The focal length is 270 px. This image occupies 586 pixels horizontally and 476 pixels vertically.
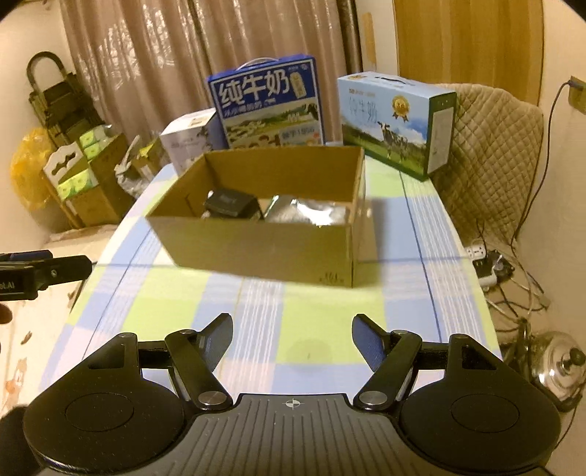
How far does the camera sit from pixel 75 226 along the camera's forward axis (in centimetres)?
123.4

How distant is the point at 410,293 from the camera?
1.246 ft

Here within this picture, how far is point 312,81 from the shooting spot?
0.496 metres

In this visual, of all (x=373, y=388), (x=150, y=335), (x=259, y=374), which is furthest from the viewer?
(x=150, y=335)

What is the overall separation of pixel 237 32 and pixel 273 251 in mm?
1442

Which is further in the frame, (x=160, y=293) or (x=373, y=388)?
(x=160, y=293)

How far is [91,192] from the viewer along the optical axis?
1051mm

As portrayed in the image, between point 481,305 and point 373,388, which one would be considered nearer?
point 373,388

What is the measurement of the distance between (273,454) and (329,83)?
1.576 m

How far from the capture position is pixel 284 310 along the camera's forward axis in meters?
0.399

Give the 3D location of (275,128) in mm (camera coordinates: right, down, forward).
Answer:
(-40, -272, 554)

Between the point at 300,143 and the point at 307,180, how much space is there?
130 mm

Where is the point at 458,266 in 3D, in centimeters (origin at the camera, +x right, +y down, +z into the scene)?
(27.2, 2.2, 39.2)

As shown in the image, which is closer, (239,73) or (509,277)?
(239,73)

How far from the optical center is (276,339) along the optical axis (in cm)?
36.6

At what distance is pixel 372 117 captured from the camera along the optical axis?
22.51 inches

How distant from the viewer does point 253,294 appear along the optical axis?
0.429m

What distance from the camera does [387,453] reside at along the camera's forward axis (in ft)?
0.128

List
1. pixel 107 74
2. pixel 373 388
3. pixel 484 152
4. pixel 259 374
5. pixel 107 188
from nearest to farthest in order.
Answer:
pixel 373 388 → pixel 259 374 → pixel 484 152 → pixel 107 188 → pixel 107 74

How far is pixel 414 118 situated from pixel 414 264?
30.5 cm

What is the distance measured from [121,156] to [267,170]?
1.171m

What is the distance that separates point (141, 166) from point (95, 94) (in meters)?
1.065

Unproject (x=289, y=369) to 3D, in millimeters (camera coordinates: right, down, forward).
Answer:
(-6, 150, 331)
